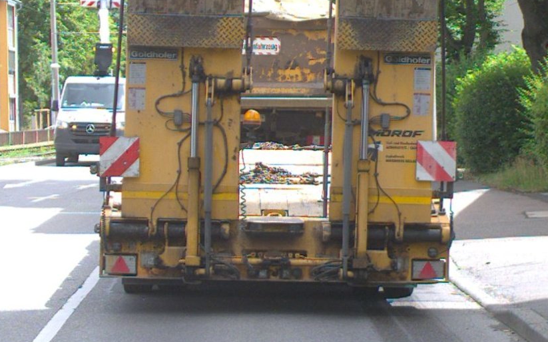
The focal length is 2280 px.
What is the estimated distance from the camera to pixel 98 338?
15.0 meters

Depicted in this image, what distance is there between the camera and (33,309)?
17.0 m

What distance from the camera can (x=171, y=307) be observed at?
675 inches

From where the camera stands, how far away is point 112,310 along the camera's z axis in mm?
17074

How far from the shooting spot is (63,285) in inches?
752

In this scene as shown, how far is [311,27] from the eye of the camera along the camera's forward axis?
26984 mm

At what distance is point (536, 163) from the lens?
37.3 metres

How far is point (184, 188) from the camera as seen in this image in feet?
52.2

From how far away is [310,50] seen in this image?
88.6ft
